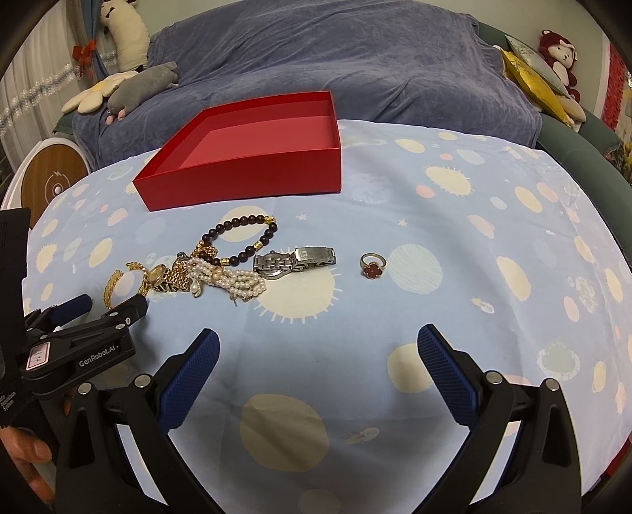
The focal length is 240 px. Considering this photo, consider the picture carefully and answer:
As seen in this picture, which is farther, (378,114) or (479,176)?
(378,114)

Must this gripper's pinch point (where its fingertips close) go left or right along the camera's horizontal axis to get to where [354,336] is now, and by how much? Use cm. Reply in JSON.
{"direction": "right", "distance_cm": 2.4}

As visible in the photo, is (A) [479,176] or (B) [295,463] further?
(A) [479,176]

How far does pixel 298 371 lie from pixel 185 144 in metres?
0.367

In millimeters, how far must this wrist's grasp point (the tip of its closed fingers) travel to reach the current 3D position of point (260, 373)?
52

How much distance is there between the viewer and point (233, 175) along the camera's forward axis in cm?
22.2

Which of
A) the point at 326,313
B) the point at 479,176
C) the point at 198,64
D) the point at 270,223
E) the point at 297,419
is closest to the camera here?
the point at 297,419

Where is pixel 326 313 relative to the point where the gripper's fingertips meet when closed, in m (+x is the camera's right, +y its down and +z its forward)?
(0.006, 0.002, 0.033)

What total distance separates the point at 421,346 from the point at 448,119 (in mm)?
903

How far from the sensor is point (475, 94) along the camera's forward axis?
0.635 meters

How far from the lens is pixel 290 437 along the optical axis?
11.1cm

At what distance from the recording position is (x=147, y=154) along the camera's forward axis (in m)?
0.377

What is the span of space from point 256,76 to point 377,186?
847mm

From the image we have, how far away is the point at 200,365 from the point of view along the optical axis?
8.5 centimetres

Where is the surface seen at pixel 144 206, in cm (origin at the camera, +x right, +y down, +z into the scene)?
(-22.8, -6.6, 26.0)

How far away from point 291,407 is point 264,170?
0.652ft

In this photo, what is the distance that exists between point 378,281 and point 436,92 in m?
0.857

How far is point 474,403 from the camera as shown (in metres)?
0.055

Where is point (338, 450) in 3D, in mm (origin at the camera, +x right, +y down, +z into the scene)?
(13, 109, 105)

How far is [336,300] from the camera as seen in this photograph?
0.552 ft

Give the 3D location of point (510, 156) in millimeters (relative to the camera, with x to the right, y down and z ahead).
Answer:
(351, -180, 306)

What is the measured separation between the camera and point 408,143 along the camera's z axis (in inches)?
12.54

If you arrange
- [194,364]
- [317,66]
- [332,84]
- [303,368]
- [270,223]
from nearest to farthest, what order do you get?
1. [194,364]
2. [303,368]
3. [270,223]
4. [332,84]
5. [317,66]

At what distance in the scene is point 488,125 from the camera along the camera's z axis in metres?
0.667

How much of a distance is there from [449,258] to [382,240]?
0.061m

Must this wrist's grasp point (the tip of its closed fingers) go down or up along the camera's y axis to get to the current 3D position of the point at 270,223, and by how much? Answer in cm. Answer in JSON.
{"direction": "up", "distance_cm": 6.6}

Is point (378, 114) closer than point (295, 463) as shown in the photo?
No
